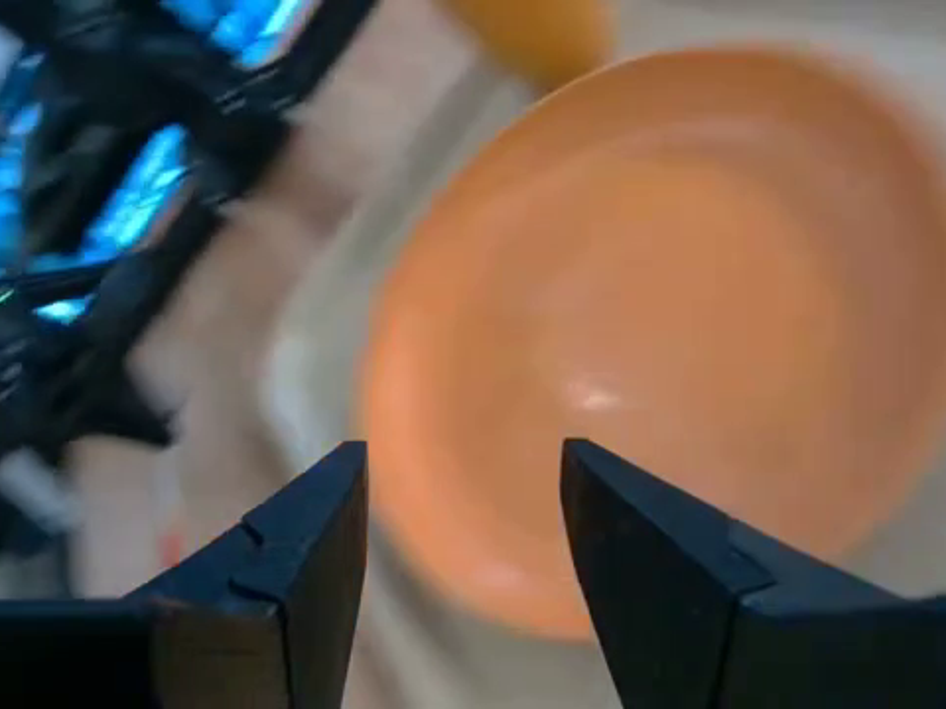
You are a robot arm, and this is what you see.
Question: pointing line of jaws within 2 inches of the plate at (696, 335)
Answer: Nope

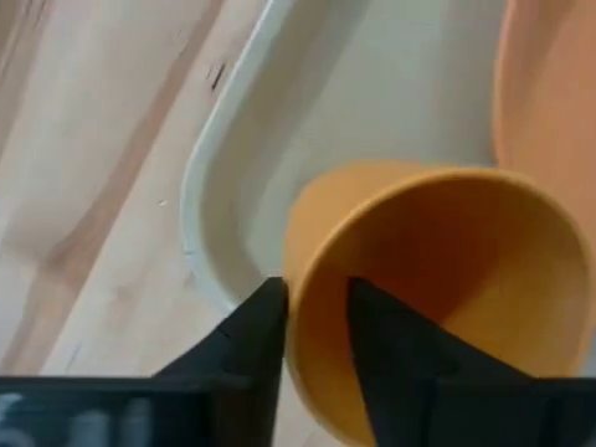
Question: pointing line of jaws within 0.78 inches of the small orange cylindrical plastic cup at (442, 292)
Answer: Nope

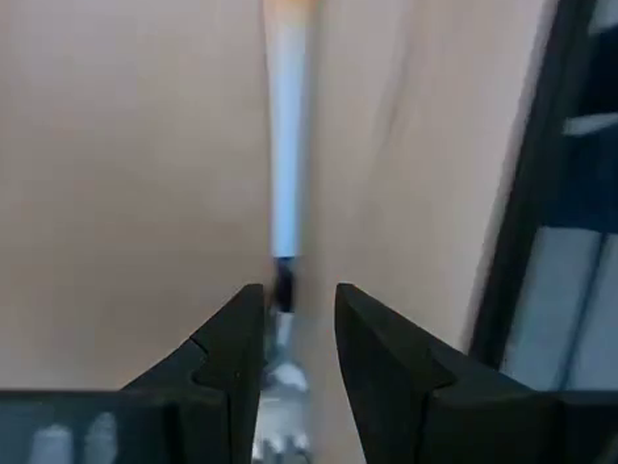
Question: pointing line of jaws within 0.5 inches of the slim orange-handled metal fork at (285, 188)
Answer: Nope

